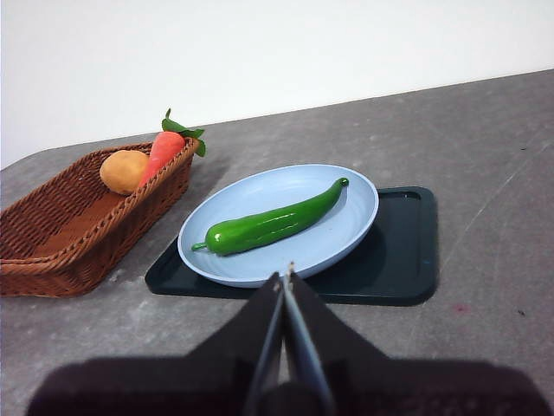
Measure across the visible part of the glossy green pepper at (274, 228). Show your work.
True span ~ 3.0 cm
Edge pixels: (268, 210), (279, 240)
Apparent span = sqrt((279 - 268)**2 + (240 - 210)**2) = 32 px
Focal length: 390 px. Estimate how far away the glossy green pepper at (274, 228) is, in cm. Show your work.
Distance from the camera = focal length * true span / apparent span = 390 * 3.0 / 32 = 36.6 cm
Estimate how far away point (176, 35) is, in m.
0.730
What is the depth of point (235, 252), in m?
0.374
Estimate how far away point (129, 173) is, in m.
0.511
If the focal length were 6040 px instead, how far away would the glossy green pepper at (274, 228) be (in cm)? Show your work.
Distance from the camera = focal length * true span / apparent span = 6040 * 3.0 / 32 = 566.2 cm
